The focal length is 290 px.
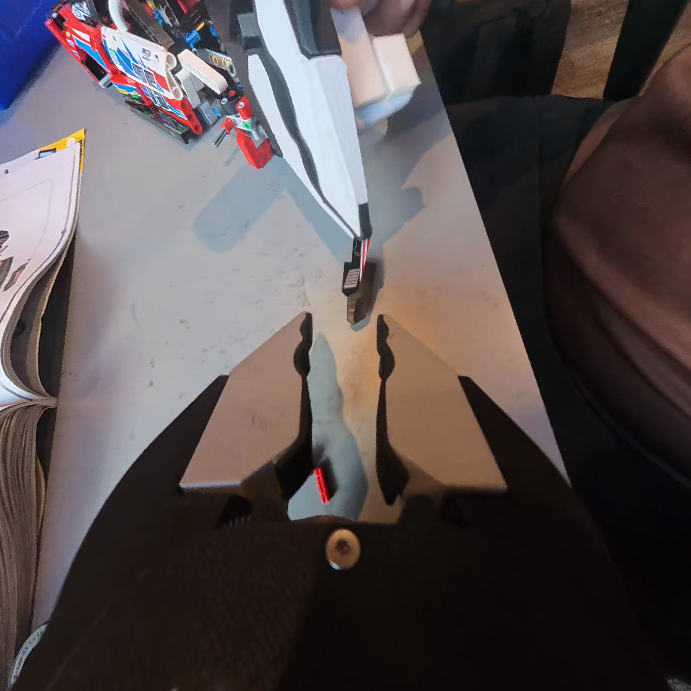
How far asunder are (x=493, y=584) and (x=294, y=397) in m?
0.059

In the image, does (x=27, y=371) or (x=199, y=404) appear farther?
(x=27, y=371)

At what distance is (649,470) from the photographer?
7.64 inches

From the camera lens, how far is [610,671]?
0.039 m

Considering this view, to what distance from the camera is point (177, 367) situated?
0.595ft

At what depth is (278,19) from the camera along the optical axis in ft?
0.346

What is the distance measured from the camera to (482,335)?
15.0 centimetres

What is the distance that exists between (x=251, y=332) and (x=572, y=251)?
0.219m

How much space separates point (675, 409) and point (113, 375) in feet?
1.077

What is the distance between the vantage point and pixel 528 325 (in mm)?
232

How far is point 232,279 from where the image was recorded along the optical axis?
0.633ft

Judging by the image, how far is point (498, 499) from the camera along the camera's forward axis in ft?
0.201

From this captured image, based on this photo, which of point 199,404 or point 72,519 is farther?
point 72,519

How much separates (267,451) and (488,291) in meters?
0.138

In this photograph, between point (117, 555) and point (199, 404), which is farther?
point (199, 404)

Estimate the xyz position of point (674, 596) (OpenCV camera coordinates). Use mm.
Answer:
(201, 153, 180)

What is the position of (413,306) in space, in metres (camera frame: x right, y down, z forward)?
(0.038, -0.022, 0.162)

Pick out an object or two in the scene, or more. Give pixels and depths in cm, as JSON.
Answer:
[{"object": "grey table", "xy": [177, 297], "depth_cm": 19.8}, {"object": "open instruction booklet", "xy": [29, 259], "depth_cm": 22.4}, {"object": "thin striped sticker", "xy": [354, 273], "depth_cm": 14.4}]
